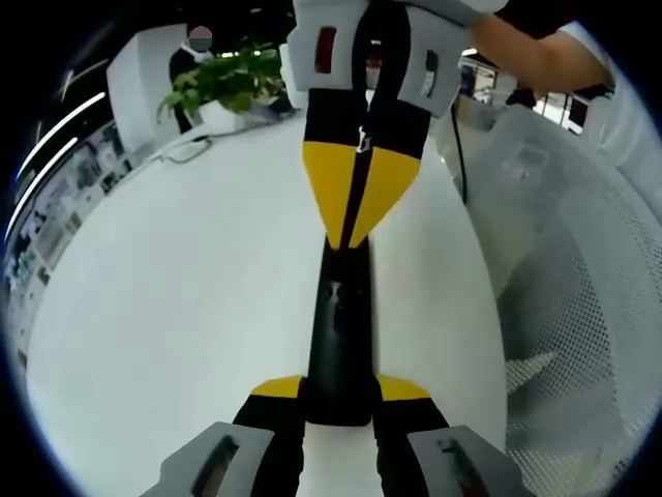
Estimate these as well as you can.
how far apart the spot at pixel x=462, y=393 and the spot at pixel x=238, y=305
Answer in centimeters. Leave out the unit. 18
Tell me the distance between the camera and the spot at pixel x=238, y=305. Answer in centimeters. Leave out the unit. 16
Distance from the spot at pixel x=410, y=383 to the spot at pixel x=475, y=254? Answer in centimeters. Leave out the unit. 15
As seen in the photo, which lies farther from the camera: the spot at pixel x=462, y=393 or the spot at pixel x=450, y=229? spot at pixel x=450, y=229
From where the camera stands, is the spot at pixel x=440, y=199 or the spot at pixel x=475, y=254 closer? spot at pixel x=475, y=254
